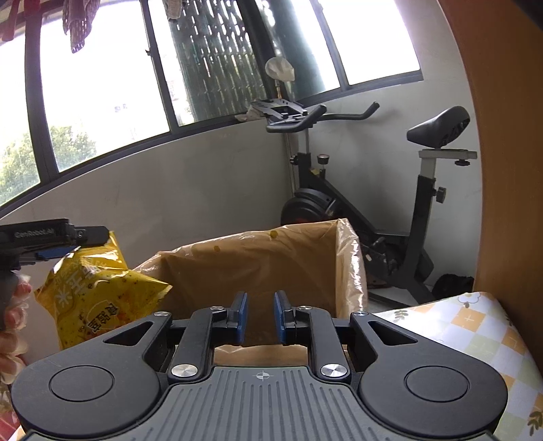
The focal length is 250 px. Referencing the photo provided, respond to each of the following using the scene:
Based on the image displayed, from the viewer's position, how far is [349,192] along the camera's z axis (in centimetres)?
116.3

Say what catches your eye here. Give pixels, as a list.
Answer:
- yellow snack bag [98,292]

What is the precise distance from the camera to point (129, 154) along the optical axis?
3.378 ft

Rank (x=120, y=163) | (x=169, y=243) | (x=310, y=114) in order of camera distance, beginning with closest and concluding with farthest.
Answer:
(x=310, y=114)
(x=120, y=163)
(x=169, y=243)

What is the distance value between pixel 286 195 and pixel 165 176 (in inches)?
26.79

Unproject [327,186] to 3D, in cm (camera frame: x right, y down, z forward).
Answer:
(28.3, -20.1, 98.5)

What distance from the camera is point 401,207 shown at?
945 millimetres

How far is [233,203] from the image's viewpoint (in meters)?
1.276

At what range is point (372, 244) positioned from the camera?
2.405 ft

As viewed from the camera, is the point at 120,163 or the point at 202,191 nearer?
the point at 120,163

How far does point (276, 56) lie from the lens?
50.14 inches

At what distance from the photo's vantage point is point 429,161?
1.968 ft

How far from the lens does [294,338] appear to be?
3.24 inches

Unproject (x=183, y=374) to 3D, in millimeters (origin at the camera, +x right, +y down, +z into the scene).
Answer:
(-17, 31, 50)

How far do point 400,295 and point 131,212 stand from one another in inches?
46.49

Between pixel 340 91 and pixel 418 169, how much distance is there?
54.7 cm

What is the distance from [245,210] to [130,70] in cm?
100.6

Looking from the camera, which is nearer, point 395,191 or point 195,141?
point 395,191
